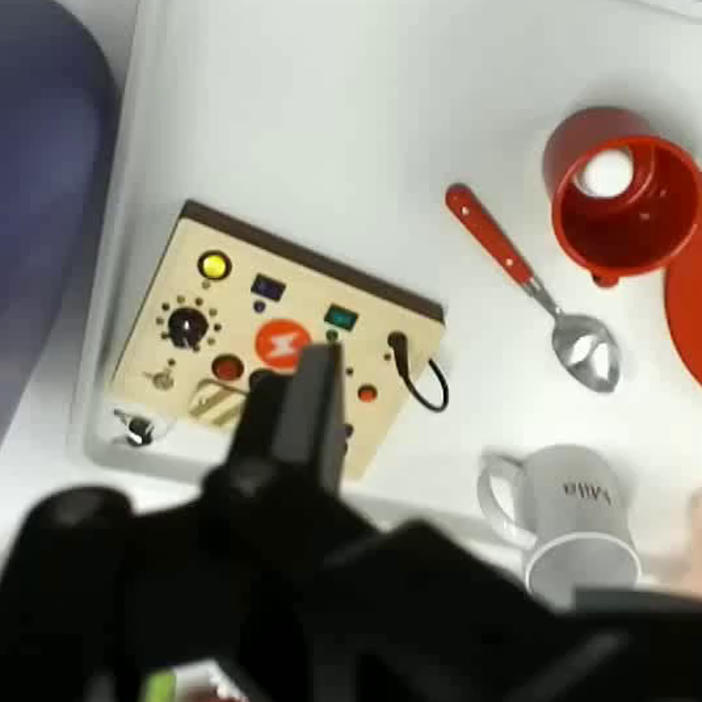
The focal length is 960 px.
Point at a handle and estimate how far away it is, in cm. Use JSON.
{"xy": [467, 209], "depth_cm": 64.8}
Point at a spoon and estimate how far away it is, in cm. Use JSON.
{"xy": [584, 347], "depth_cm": 69.6}
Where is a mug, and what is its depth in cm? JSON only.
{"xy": [567, 526], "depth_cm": 67.4}
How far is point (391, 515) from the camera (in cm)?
76.4
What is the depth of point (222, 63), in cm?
61.0
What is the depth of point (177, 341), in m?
0.67
